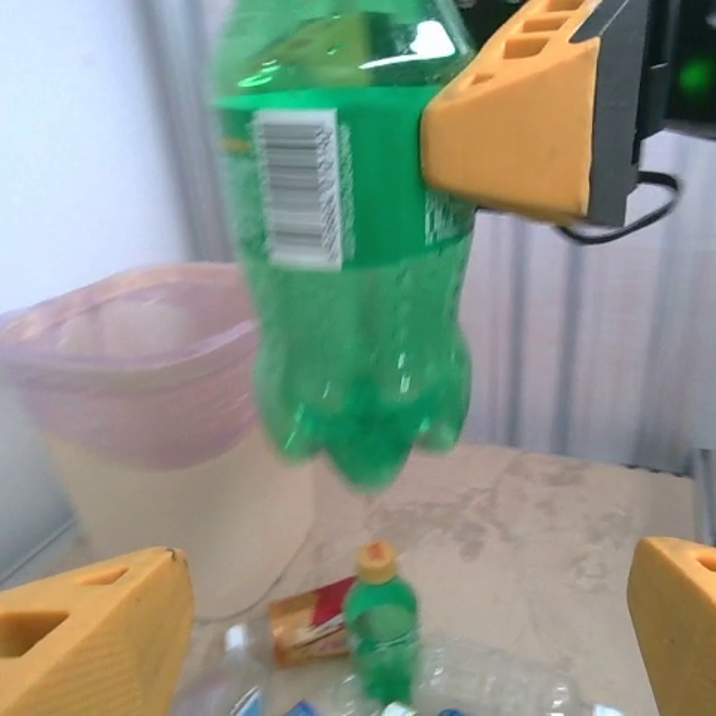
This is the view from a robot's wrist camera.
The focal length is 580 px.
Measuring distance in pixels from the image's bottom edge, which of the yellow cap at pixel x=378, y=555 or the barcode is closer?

the yellow cap

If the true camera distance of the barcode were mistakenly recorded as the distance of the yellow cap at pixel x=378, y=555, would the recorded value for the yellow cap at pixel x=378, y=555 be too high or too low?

too low

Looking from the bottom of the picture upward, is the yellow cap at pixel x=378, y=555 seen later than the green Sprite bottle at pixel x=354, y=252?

no

